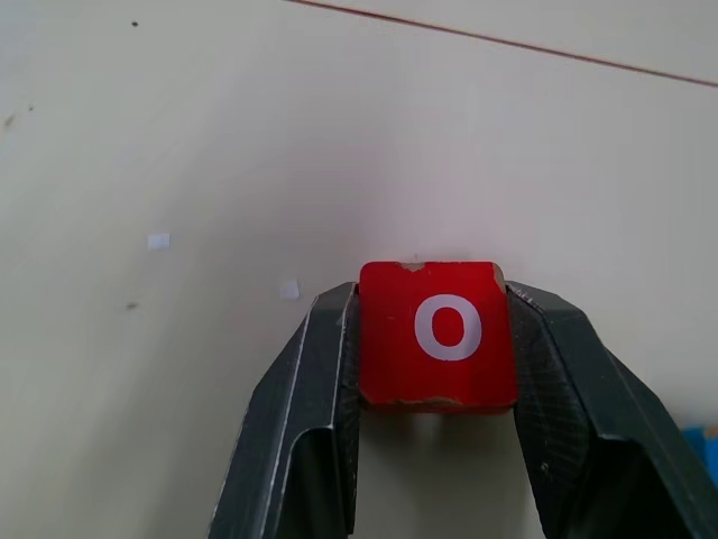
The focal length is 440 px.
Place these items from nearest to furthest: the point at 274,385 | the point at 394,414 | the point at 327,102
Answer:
1. the point at 274,385
2. the point at 394,414
3. the point at 327,102

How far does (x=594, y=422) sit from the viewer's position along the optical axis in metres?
0.06

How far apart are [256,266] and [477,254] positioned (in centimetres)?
5.2

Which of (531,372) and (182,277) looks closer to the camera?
(531,372)

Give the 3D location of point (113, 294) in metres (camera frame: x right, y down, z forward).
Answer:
(-0.056, 0.006, 0.103)

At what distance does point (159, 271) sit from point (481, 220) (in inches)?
3.12

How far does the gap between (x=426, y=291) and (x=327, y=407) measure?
0.04m

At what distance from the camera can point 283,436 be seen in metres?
0.06

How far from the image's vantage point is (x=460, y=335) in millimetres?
92

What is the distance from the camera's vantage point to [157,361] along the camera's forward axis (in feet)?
0.32

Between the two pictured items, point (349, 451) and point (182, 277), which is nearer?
point (349, 451)

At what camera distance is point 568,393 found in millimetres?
63

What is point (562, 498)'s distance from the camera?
0.07 meters

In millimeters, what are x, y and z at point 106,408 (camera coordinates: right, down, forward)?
(-51, 29, 91)

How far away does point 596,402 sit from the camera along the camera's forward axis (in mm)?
60

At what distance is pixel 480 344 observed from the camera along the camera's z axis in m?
0.09

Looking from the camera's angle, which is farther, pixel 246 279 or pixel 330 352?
pixel 246 279

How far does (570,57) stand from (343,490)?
145 mm

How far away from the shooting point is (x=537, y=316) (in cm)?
7.9

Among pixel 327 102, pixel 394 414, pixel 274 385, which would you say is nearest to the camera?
pixel 274 385

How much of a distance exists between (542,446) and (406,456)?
2.7cm

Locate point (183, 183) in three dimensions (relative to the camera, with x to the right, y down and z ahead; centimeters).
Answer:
(-4.4, -2.2, 11.4)
